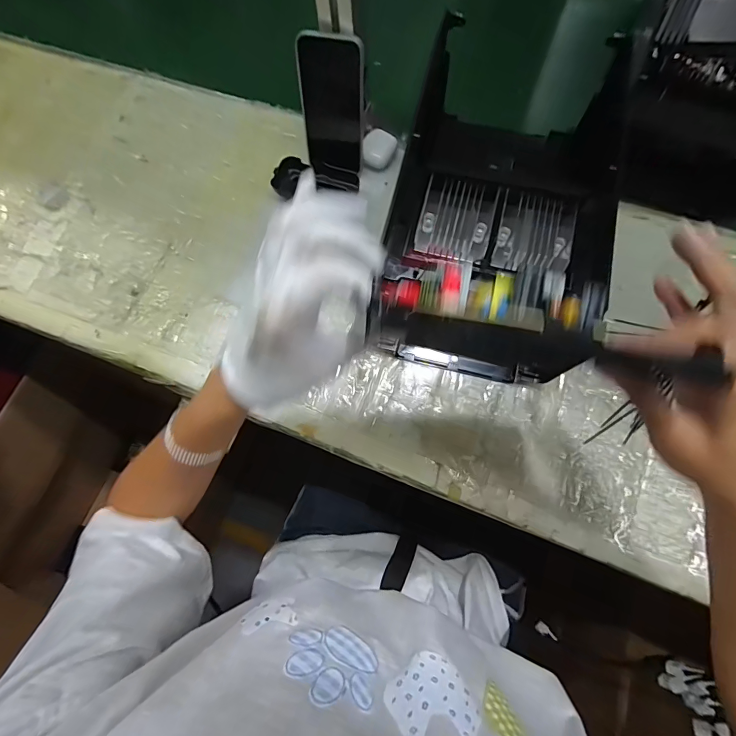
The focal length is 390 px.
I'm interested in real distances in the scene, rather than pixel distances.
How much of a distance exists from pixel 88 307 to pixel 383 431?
0.395m

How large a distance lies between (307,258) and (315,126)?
0.358 meters

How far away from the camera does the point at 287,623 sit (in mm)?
281

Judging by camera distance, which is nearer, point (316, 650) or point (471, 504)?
point (316, 650)

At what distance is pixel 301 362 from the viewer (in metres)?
0.238

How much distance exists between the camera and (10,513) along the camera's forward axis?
868 millimetres

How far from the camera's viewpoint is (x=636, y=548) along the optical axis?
0.378 m

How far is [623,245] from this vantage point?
32.2 centimetres

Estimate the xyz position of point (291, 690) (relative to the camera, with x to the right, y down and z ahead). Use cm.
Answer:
(-4.6, 19.3, 23.2)

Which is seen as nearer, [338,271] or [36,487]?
[338,271]

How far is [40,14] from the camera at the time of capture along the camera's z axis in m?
1.179

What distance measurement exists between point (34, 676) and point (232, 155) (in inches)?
22.55

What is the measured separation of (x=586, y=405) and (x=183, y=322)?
472 mm

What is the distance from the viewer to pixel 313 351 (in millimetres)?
237

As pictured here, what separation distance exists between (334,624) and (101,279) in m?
0.483

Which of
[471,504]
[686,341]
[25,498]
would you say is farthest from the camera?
[25,498]

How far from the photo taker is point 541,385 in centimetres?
42.7

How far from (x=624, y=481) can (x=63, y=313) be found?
67.1 cm

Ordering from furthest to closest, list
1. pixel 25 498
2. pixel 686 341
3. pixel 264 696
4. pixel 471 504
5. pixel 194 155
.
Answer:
pixel 25 498 > pixel 194 155 > pixel 471 504 > pixel 264 696 > pixel 686 341

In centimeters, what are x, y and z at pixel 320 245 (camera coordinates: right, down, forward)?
(-2.6, -6.8, 21.6)

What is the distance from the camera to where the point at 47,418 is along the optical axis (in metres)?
0.895

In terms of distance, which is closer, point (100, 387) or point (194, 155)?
point (194, 155)

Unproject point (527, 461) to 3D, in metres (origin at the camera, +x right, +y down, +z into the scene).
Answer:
(0.166, 0.097, 0.404)
